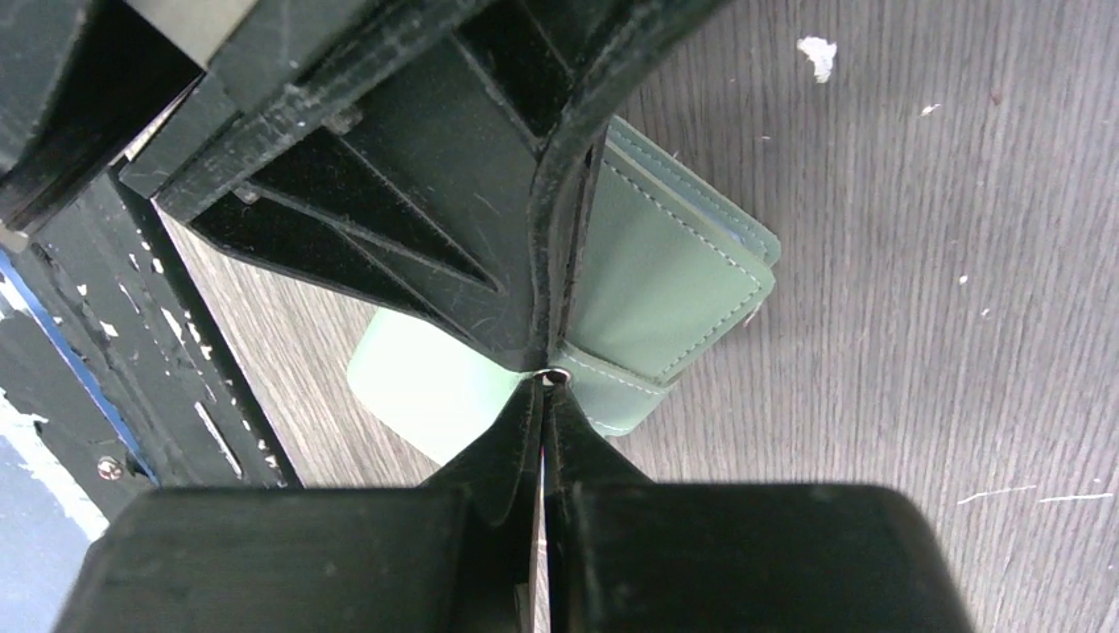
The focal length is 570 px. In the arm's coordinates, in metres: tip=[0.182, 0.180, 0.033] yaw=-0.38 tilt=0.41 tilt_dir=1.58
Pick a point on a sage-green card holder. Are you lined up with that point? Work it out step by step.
Sage-green card holder: at (673, 277)
Where the gripper would land: (556, 341)
Gap right in the image ≈ 0.030 m
Gap up in the image ≈ 0.037 m
Image right, in the arm's axes = (cos(yaw), sin(yaw)) = (cos(-0.38), sin(-0.38)) = (0.929, -0.371)
Image up, in the arm's axes = (-sin(yaw), cos(yaw)) = (0.371, 0.929)
Move = gap right * image right + gap up * image up = 0.030 * (0.929, -0.371) + 0.037 * (0.371, 0.929) = (0.042, 0.023) m
Goal = tip + move = (0.182, 0.180) + (0.042, 0.023) = (0.224, 0.203) m
Distance to move = sqrt(0.042^2 + 0.023^2) = 0.048 m
Lined up (within 0.02 m)? 0.048 >= 0.02, so no
